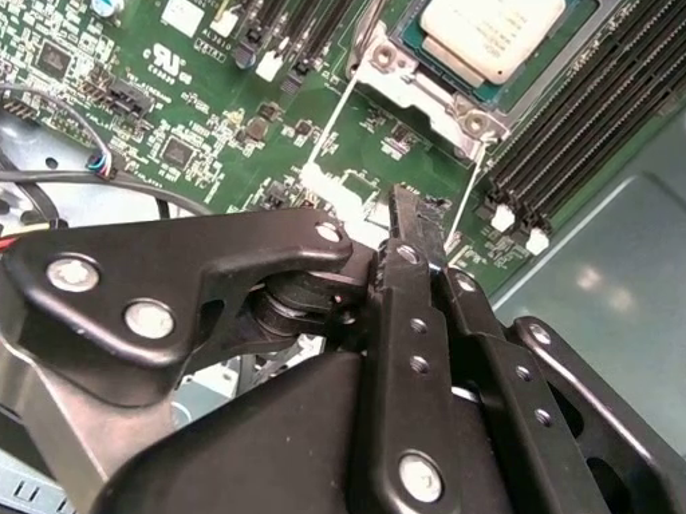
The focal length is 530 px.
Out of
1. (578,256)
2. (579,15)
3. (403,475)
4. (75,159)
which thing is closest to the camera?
(403,475)

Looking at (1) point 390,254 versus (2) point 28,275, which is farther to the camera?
(1) point 390,254

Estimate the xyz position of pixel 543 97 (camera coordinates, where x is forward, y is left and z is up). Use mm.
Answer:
(213, -82, 66)

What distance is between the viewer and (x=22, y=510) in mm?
244

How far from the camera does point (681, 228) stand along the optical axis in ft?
0.607

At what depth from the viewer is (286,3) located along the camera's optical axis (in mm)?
196

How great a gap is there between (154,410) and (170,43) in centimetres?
17.9

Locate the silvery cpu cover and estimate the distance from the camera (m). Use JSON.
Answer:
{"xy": [393, 63], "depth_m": 0.205}

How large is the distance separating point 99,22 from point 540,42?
171mm

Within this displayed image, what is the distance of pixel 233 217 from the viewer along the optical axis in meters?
0.104

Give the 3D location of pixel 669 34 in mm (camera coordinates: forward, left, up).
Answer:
(196, -126, 86)

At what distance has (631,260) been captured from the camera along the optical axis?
19.9 centimetres

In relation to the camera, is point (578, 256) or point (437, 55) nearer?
point (437, 55)

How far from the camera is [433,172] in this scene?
0.233 m

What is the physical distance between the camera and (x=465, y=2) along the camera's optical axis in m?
0.188

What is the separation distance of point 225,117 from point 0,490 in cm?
19.0

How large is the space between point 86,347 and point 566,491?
2.54 inches

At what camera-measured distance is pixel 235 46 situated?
0.209 meters
